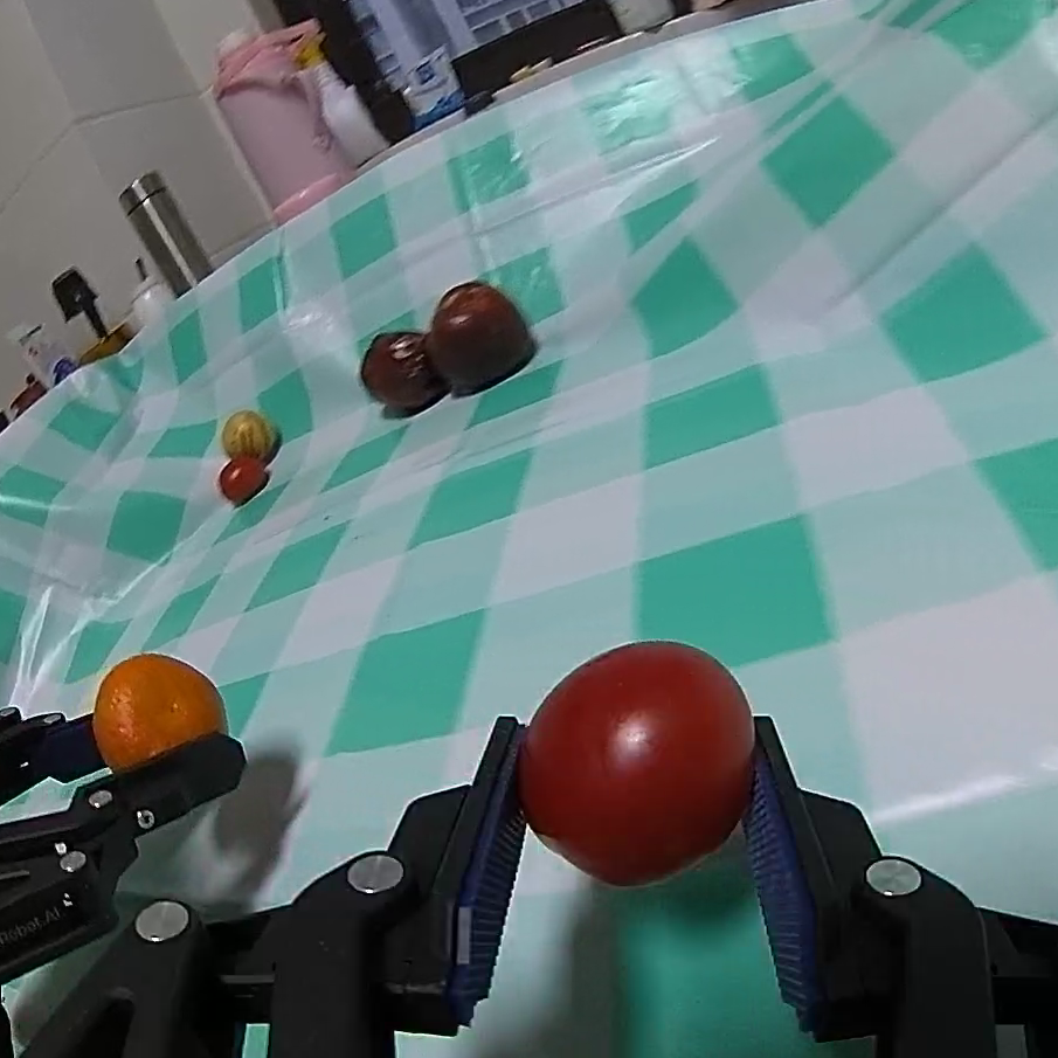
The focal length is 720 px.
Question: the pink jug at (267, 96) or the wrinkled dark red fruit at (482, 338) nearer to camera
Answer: The wrinkled dark red fruit is the nearer one.

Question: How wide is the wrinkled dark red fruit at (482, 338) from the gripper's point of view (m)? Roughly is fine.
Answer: It's about 0.06 metres across.

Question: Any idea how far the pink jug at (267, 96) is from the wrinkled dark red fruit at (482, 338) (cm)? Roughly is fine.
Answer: It's about 69 centimetres.

